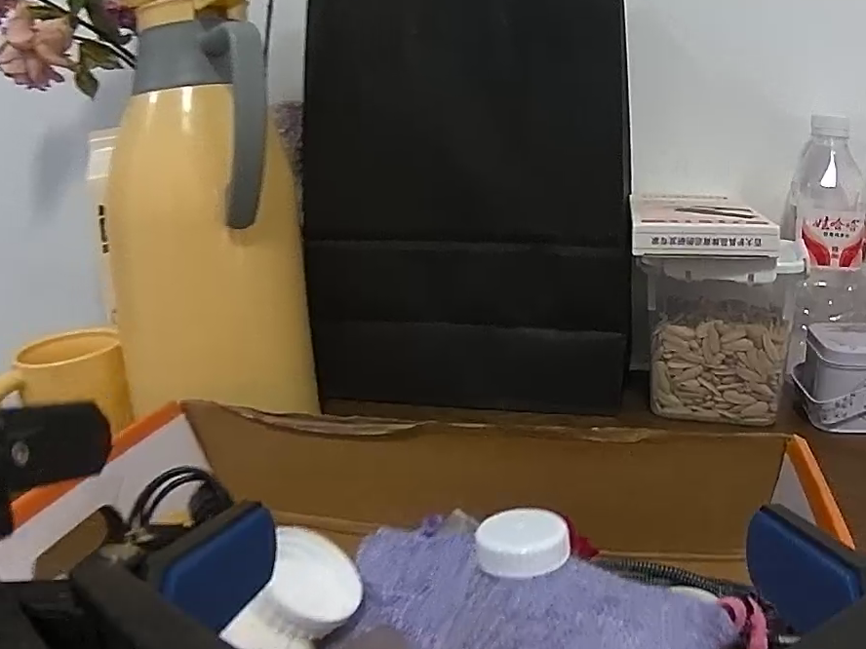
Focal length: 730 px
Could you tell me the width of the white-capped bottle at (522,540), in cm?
Approximately 2.9 cm.
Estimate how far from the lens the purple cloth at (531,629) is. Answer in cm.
Its depth is about 18.6 cm.
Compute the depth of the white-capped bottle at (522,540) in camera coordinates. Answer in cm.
Its depth is about 21.7 cm.
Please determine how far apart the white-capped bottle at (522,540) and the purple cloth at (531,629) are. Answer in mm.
roughly 35 mm
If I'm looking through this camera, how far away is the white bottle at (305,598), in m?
Depth: 0.228 m.
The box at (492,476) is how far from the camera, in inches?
That's 13.8 in.
